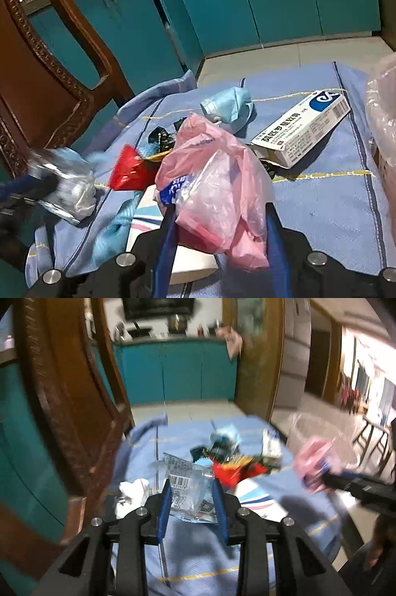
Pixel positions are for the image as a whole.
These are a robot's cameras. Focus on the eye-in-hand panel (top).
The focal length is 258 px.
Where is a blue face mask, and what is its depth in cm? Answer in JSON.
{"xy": [230, 107], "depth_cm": 31.4}
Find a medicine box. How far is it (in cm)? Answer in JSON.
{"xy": [303, 125], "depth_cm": 25.2}
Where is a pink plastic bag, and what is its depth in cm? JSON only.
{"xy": [218, 184], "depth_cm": 11.4}
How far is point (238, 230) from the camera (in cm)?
10.5
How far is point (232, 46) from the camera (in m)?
1.688
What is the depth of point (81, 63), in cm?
76.3
